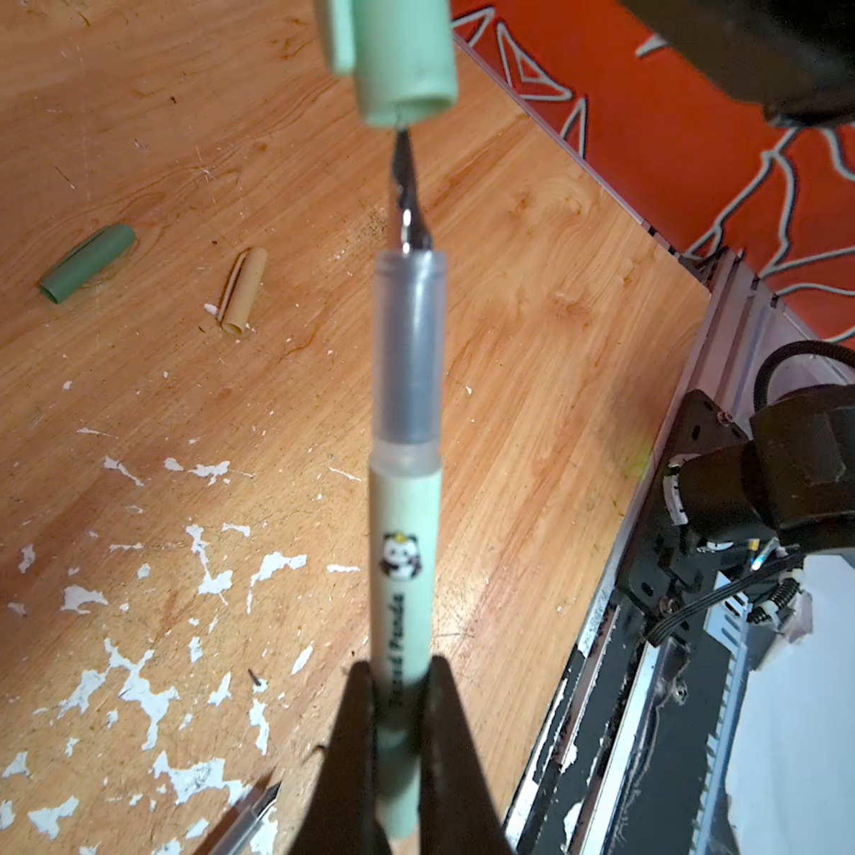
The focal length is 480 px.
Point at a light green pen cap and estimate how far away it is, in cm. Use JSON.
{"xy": [387, 40], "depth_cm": 5.7}
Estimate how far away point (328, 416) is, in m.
0.300
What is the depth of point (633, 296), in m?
0.448
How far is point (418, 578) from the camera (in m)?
0.080
